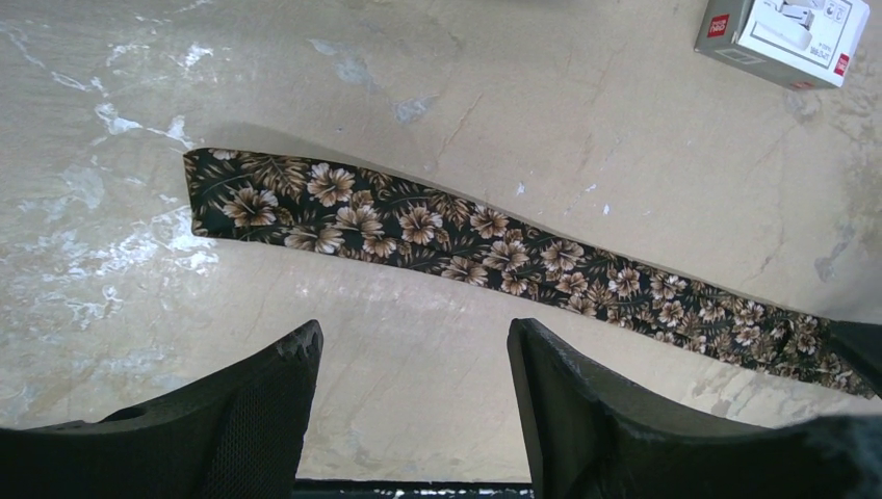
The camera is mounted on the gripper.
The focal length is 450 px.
Which sideways direction should the gripper take to stay clear of the cloth at [302, 203]?
right
In camera-relative terms, what left/right, up/down and forward/back movement carries the small box at [788, 41] to the position of the red label at [721, 21]? Use centimetres.
4.3 left, 1.3 up and 0.1 forward
On screen, must the cloth at [302, 203] move down or up to reach the red label at [721, 21]?
up
